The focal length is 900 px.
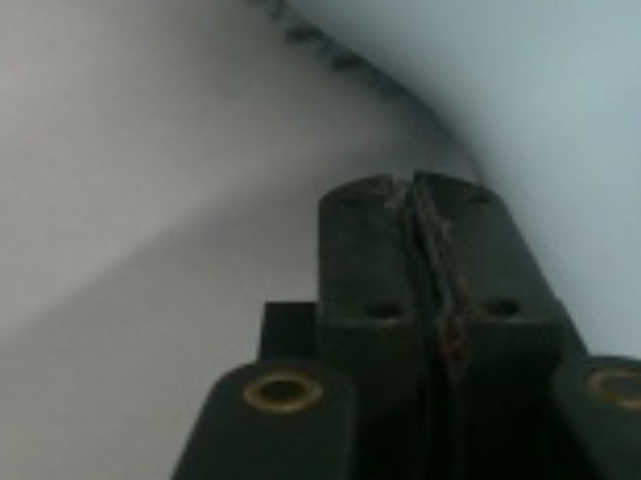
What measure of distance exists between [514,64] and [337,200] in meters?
0.026

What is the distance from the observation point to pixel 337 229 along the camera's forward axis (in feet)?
0.321

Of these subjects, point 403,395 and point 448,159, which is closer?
point 403,395

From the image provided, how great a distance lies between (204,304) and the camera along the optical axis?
0.119 metres

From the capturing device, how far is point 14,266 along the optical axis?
117 millimetres

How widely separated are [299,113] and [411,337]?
0.163ft

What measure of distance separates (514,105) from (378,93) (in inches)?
1.01

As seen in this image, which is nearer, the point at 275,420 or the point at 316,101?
the point at 275,420

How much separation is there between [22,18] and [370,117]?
4.7cm

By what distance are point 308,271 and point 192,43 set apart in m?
0.033

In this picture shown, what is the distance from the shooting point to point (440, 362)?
0.272ft

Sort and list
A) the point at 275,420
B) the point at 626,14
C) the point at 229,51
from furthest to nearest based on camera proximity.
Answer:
the point at 229,51, the point at 626,14, the point at 275,420

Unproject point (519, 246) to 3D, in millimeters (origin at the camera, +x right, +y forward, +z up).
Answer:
(21, 92, -1)

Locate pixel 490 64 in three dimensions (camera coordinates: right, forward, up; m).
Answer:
(0.019, 0.101, 0.019)

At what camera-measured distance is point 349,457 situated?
0.223 feet

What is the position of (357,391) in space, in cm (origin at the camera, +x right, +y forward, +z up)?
(0.3, 8.1, -1.4)

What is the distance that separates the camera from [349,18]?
102 millimetres

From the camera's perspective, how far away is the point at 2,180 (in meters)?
0.117

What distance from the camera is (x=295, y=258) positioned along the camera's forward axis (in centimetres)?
12.0

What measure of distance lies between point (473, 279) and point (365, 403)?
1.6cm

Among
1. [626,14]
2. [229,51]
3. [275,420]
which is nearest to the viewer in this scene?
[275,420]

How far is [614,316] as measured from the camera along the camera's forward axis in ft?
0.338

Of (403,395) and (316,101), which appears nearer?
(403,395)
